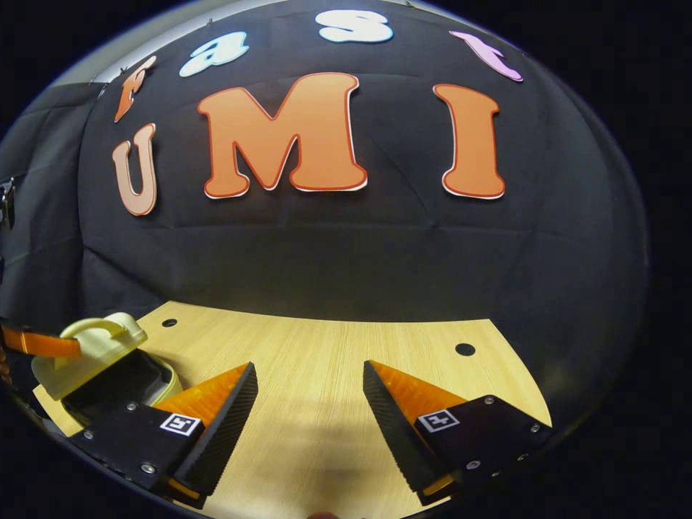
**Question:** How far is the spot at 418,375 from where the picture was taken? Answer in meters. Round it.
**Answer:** 0.44 meters

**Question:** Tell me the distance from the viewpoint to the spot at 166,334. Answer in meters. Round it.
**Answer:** 0.49 meters

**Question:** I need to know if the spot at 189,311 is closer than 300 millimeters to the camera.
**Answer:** no

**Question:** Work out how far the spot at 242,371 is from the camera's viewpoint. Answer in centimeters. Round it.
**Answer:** 12 centimeters

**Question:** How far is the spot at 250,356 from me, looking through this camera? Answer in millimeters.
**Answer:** 468 millimeters

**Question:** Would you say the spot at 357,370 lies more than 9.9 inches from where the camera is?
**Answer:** yes

